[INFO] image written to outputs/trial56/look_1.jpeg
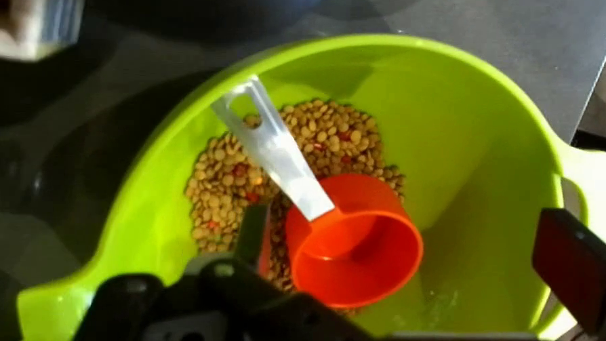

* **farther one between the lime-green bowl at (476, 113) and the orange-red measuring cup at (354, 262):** the orange-red measuring cup
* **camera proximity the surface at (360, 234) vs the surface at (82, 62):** the surface at (82, 62)
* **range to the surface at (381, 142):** 25.9 cm
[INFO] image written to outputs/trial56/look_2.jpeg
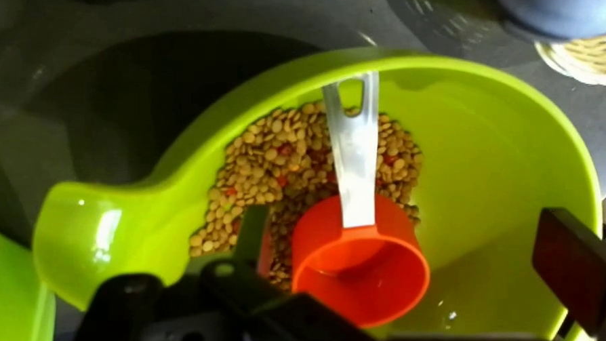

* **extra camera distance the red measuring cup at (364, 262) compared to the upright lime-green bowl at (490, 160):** 4.0 cm
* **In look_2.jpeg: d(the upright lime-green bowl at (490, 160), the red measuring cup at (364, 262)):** 8.6 cm
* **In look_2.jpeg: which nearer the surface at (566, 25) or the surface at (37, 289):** the surface at (566, 25)
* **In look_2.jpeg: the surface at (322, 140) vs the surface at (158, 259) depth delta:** 3.1 cm
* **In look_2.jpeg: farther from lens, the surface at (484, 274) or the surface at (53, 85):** the surface at (484, 274)
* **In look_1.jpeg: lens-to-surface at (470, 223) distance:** 25.5 cm
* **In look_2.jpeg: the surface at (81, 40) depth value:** 19.9 cm
